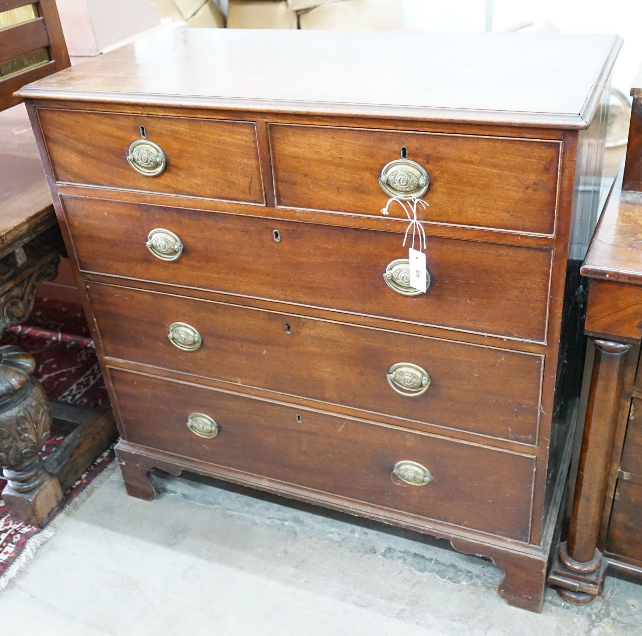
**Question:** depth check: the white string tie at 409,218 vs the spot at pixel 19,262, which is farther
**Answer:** The spot at pixel 19,262 is the more distant one.

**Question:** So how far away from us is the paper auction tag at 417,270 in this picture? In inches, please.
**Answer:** I'd say 80.6 in.

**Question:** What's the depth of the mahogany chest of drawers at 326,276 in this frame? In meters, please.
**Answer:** I'd say 2.157 m.

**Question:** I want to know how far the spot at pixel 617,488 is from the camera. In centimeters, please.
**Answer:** Close to 224.1 cm.

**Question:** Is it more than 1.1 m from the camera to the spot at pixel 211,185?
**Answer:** yes

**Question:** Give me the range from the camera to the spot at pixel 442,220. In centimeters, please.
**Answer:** 198.2 cm from the camera.

